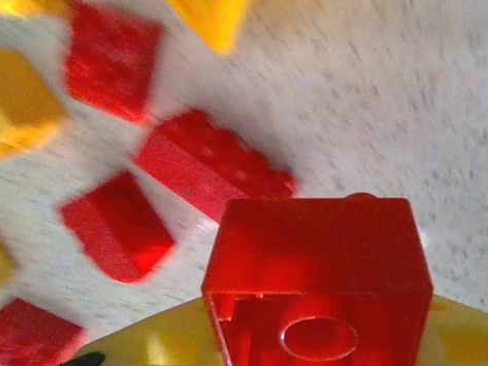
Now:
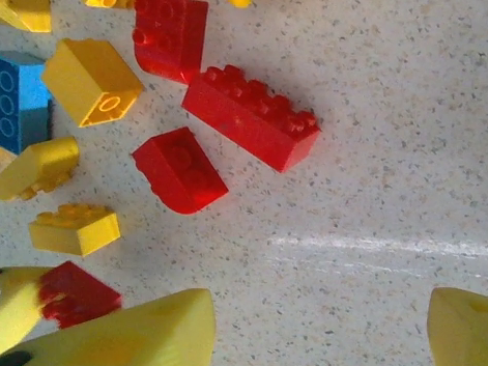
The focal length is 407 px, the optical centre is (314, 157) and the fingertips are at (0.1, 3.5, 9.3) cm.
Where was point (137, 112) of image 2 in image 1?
[58, 143]
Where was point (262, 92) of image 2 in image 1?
[233, 147]
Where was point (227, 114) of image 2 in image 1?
[192, 178]
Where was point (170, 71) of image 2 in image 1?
[110, 104]
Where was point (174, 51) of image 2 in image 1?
[118, 82]
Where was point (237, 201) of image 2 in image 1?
[187, 257]
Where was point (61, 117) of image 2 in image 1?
out of view
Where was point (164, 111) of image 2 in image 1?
[97, 147]
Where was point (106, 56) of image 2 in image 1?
[16, 73]
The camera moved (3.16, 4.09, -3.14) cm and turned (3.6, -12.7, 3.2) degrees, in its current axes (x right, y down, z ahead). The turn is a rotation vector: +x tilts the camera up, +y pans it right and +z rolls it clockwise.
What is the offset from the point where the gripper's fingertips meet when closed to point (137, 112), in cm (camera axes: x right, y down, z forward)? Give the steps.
Match in image 1: (58, 143)
Lens distortion: small
Without the rotation = (58, 143) rotated by (-3.6, 12.7, -3.2) degrees = (170, 179)
Parallax in y = 179 − 112 = 67 px
Pixels from centre = 179 − 157 = 22 px
Depth = (focal length × move down − pixels from centre × move ahead) / parallax = (407 × 4.09 − 22 × (-3.14)) / 67 = (1664.63 − (-69.08)) / 67 = 1733.71 / 67 = 25.9 cm
Right of the camera = (x − centre x) × depth / focal length = (137 − 314) × 25.9 / 407 = -11.3 cm
Down from the camera = (y − centre y) × depth / focal length = (112 − 157) × 25.9 / 407 = -2.9 cm
Offset = (right, down, depth) − fingertips = (-11.3, -2.9, 25.9) − (0.1, 3.5, 9.3) = (-11.4, -6.4, 16.6) cm
Would closing now pinch that exact spot? no
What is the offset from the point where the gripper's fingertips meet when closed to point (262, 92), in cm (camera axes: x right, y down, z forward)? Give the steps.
Match in image 1: (233, 147)
Lens distortion: small
Without the rotation = (233, 147) rotated by (-3.6, 12.7, -3.2) degrees = (325, 175)
Parallax in y = 175 − 92 = 83 px
Pixels from centre = 175 − 157 = 18 px
Depth = (focal length × move down − pixels from centre × move ahead) / parallax = (407 × 4.09 − 18 × (-3.14)) / 83 = (1664.63 − (-56.52)) / 83 = 1721.15 / 83 = 20.7 cm
Right of the camera = (x − centre x) × depth / focal length = (262 − 314) × 20.7 / 407 = -2.6 cm
Down from the camera = (y − centre y) × depth / focal length = (92 − 157) × 20.7 / 407 = -3.3 cm
Offset = (right, down, depth) − fingertips = (-2.6, -3.3, 20.7) − (0.1, 3.5, 9.3) = (-2.7, -6.8, 11.4) cm
Would closing now pinch that exact spot? no
